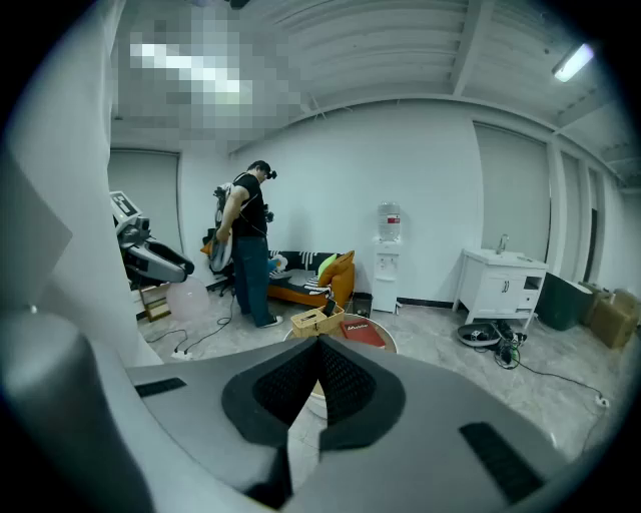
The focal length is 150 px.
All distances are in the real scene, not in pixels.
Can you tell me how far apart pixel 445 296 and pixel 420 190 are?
1.44 m

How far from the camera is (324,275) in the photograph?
1.67 meters

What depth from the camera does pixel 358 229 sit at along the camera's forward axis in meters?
2.01

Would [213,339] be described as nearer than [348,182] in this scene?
Yes

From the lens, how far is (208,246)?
216.4cm

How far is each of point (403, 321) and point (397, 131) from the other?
2.40 m

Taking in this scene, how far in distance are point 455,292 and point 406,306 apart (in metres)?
0.72

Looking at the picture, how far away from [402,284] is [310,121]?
281.1 cm

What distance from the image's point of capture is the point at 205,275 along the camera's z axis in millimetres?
2346

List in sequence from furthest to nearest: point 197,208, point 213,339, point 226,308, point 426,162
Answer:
point 197,208
point 226,308
point 426,162
point 213,339

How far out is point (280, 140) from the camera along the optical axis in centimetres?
217.4

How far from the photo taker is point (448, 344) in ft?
3.65

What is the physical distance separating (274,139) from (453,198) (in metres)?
2.89

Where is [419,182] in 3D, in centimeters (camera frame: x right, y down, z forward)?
(122.2, -92.9, 157.7)

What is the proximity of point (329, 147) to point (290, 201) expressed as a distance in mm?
1007

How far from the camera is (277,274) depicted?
2.18m

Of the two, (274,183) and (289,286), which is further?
(274,183)

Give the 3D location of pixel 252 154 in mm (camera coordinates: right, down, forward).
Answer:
(-1313, -1989, 2455)

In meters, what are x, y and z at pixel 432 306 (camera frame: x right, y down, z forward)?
(1.570, 0.685, 1.801)

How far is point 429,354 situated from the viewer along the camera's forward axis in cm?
106.0

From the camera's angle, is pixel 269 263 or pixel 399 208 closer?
pixel 399 208

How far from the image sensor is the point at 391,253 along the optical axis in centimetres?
163.8

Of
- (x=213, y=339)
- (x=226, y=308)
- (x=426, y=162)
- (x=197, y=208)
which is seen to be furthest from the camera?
(x=197, y=208)
